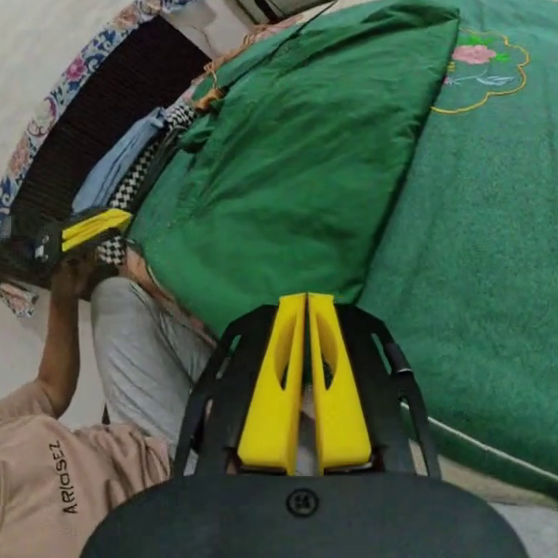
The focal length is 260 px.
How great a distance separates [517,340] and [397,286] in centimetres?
10.3

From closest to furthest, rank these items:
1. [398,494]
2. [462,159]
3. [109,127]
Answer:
[398,494], [462,159], [109,127]

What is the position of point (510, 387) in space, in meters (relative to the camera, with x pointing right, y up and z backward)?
(0.151, -0.069, -0.117)

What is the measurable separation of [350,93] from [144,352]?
49.3 cm

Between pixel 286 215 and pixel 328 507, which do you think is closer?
pixel 328 507

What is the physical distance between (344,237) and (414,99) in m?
0.187

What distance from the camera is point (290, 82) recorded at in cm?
36.6

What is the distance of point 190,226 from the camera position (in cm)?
40.4

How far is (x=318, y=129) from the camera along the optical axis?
0.286m

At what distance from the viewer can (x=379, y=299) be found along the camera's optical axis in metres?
0.204

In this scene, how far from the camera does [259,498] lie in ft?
0.136

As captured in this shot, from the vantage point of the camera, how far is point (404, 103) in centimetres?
22.8

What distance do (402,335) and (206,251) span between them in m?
0.259

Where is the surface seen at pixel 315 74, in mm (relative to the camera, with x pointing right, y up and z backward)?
(49, 326, -342)

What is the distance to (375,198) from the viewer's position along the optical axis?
22.1 centimetres

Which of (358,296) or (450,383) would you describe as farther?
(358,296)

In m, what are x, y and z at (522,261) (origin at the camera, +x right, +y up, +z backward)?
(0.178, 0.017, -0.139)

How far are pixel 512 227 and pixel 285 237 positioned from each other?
0.211 m

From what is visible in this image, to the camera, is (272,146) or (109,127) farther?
(109,127)

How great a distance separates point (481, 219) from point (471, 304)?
7.4 centimetres

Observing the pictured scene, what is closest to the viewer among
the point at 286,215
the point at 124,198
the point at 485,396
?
the point at 485,396

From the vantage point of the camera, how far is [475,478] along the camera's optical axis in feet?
0.381

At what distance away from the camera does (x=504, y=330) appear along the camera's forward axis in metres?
0.134
